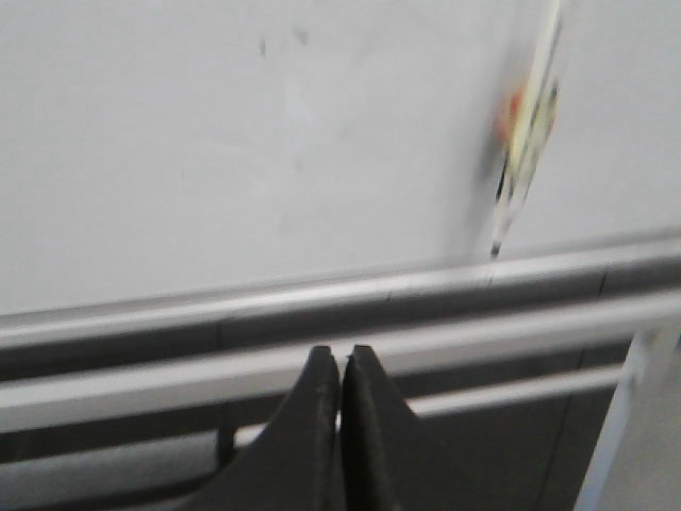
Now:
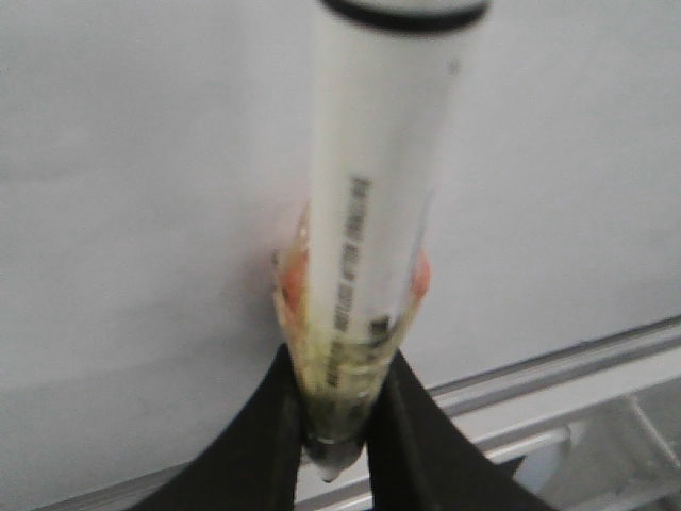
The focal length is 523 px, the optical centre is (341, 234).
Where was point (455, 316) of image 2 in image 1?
[581, 191]
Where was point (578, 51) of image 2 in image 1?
[637, 40]
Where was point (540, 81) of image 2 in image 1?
[623, 50]
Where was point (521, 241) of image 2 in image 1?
[616, 141]
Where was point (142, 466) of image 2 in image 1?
[414, 257]
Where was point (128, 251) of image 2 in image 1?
[470, 98]
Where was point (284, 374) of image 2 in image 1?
on the gripper
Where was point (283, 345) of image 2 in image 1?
on the gripper
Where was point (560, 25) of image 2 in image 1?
[630, 28]
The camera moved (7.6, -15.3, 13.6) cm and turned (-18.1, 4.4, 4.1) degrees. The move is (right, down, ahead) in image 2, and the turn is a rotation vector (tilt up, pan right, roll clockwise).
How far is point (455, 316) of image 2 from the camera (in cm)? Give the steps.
Match in image 1: (581, 191)
Lens distortion: small
With the camera's turn undone = (581, 191) rotated by (18.1, -4.4, -4.1) degrees = (542, 1)
Parallax in y = 1 - 316 = -315 px
Pixels from centre = 1 - 234 = -233 px
Depth = (focal length × move down - pixels from centre × move ahead) / parallax = (523 × (-15.3) - (-233) × 13.6) / (-315) = (-8001.9 - (-3168.8)) / (-315) = -4833.1 / (-315) = 15.3 cm
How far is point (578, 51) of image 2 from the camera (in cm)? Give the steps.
Match in image 1: (637, 40)
Lens distortion: small
With the camera's turn undone = (637, 40) rotated by (18.1, -4.4, -4.1) degrees = (615, -191)
Parallax in y = -191 - 51 = -242 px
Pixels from centre = -191 - 234 = -425 px
Depth = (focal length × move down - pixels from centre × move ahead) / parallax = (523 × (-15.3) - (-425) × 13.6) / (-242) = (-8001.9 - (-5780)) / (-242) = -2221.9 / (-242) = 9.2 cm
